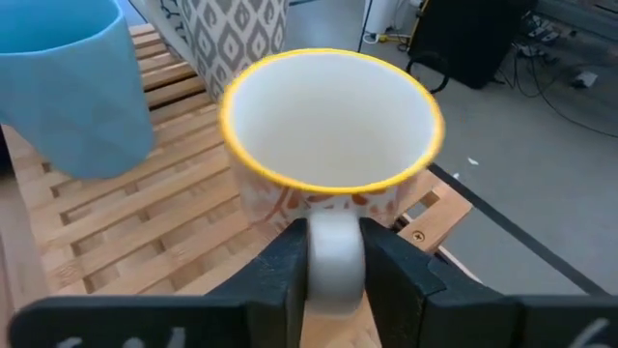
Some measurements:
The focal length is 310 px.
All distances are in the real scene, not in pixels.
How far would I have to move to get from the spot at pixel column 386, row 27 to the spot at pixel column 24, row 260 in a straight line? around 2.71 meters
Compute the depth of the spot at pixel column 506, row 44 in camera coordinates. around 1.91 meters
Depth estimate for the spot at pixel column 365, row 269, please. around 0.10 meters
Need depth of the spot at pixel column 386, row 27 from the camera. around 2.53 meters
